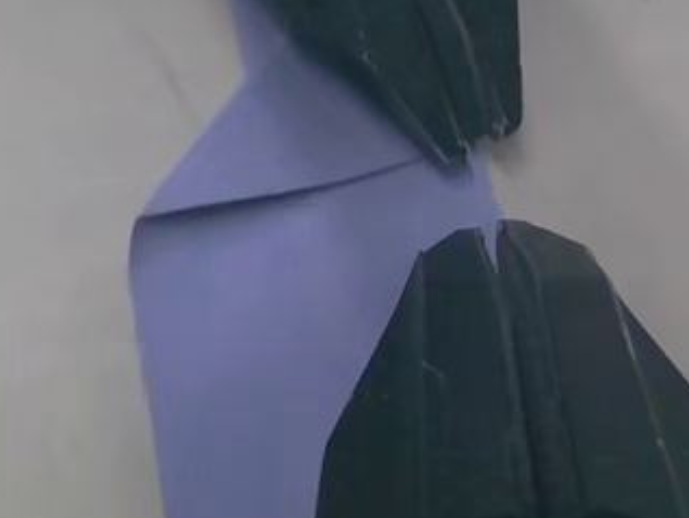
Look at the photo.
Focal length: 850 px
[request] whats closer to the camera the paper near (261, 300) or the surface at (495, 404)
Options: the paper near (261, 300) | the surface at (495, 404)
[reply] the surface at (495, 404)
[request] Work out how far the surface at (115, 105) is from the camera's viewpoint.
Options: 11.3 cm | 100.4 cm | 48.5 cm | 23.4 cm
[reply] 11.3 cm
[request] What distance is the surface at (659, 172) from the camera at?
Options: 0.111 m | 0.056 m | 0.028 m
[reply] 0.111 m
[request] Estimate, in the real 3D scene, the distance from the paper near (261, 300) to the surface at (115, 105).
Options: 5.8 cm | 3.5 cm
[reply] 3.5 cm
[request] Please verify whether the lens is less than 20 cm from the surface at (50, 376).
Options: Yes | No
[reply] Yes
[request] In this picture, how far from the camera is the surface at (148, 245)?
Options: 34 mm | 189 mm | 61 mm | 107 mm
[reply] 107 mm
